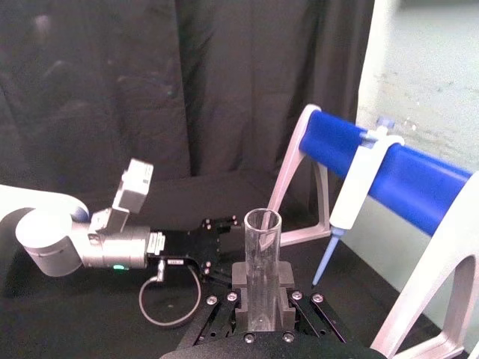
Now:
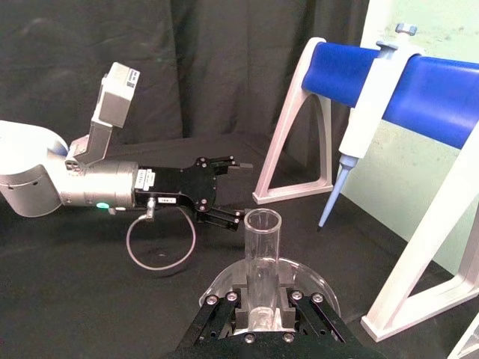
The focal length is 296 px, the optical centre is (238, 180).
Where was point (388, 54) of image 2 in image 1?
[369, 144]
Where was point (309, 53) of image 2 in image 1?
[305, 119]
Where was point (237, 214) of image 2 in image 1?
hidden
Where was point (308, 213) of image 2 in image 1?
[307, 261]
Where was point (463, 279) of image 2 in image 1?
[447, 338]
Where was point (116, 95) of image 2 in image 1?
[134, 191]
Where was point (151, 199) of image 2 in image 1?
[161, 261]
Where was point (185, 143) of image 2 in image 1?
[194, 182]
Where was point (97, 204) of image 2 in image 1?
[114, 266]
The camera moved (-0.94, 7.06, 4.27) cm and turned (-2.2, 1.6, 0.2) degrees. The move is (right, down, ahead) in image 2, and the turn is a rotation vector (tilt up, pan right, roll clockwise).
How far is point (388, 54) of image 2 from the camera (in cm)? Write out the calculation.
Same point in image 1: (369, 144)
Lens distortion: small
Corrected for the turn = (369, 144) rotated by (2.2, -1.6, -0.2) degrees = (360, 132)
Parallax in y = 132 - 54 = 78 px
Pixels from centre = 132 - 180 = -48 px
Depth = (focal length * move down - pixels from centre * move ahead) / parallax = (296 * 7.06 - (-48) * 4.27) / 78 = (2089.76 - (-204.96)) / 78 = 2294.72 / 78 = 29.4 cm
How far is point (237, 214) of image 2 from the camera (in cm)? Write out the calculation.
Same point in image 1: hidden, so can't triangulate
Depth ~ 35.1 cm
